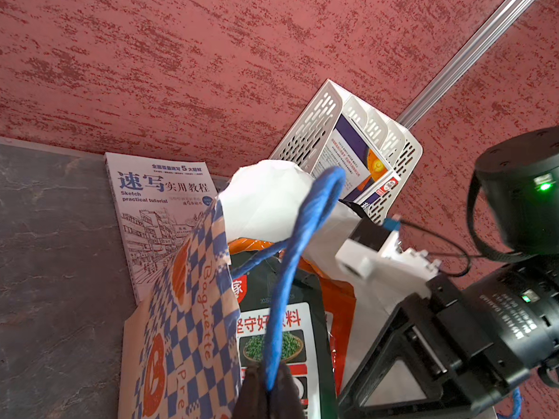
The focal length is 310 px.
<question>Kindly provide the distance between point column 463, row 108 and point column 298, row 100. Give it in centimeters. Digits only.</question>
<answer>43.1</answer>
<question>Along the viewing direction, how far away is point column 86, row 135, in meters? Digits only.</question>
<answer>0.516</answer>
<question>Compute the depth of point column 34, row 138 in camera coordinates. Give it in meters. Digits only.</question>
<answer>0.481</answer>
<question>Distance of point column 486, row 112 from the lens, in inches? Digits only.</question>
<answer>29.5</answer>
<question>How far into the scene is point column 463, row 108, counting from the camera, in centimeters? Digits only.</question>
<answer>78.7</answer>
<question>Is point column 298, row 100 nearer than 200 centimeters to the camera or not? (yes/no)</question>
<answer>yes</answer>
